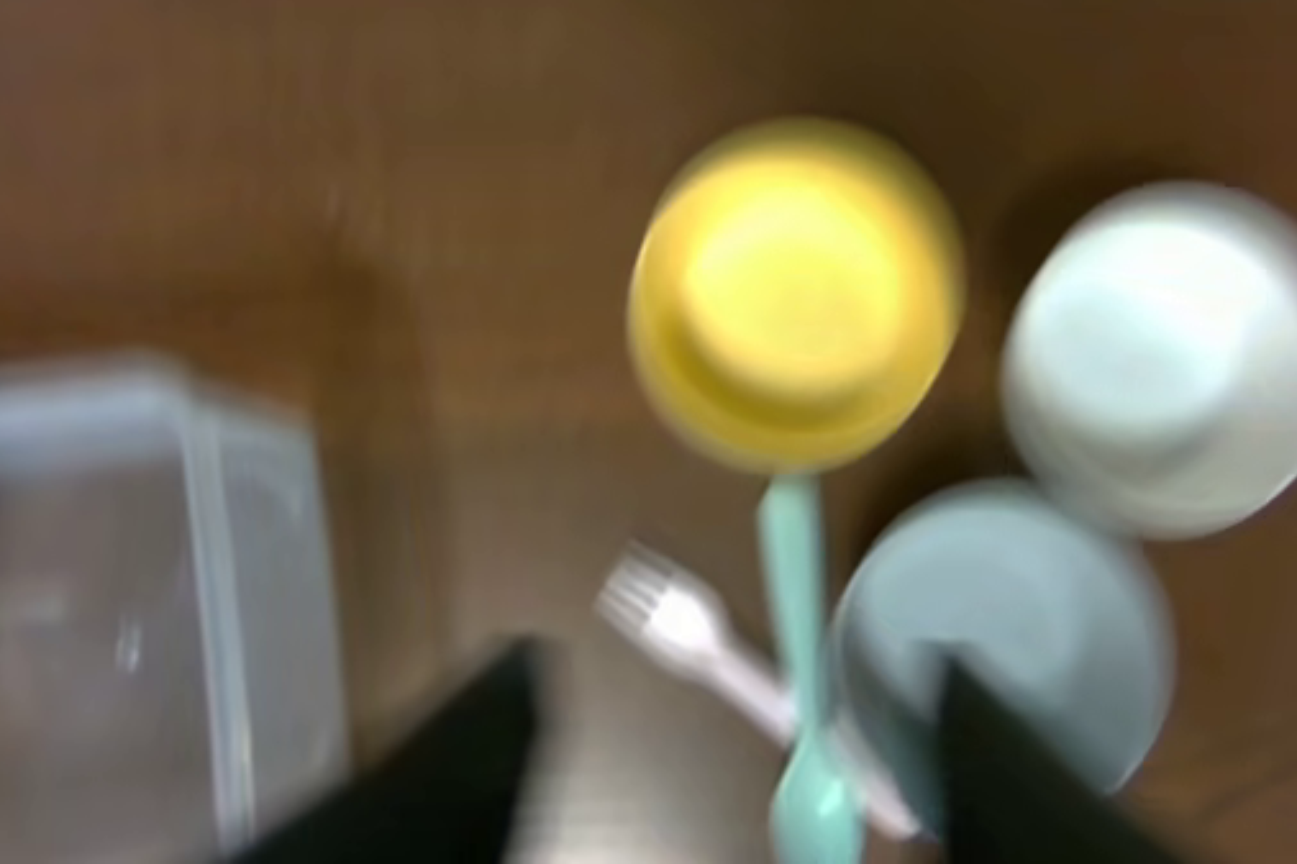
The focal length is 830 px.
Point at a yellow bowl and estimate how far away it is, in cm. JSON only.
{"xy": [798, 262], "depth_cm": 35.5}
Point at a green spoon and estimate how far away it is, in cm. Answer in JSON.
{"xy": [816, 821], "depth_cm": 32.9}
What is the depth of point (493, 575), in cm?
34.6
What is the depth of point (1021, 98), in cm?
36.1
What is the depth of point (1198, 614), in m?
0.342
